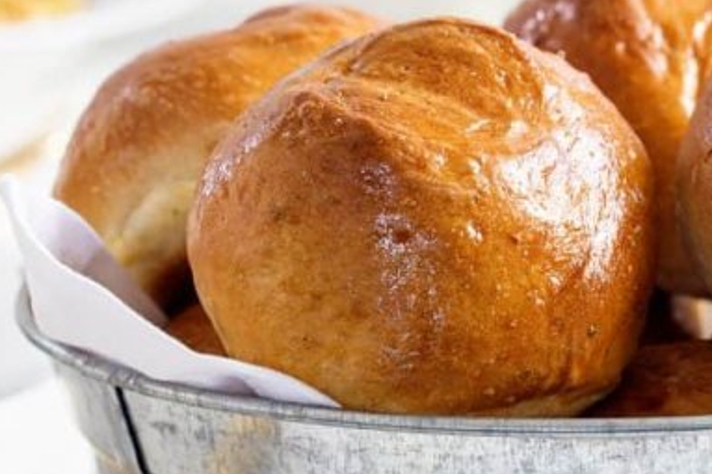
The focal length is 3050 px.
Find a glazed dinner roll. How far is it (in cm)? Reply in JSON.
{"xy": [430, 229], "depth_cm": 47.1}
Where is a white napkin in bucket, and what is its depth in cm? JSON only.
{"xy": [116, 307], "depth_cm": 49.9}
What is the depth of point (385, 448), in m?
0.473
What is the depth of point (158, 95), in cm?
53.2
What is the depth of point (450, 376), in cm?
47.3
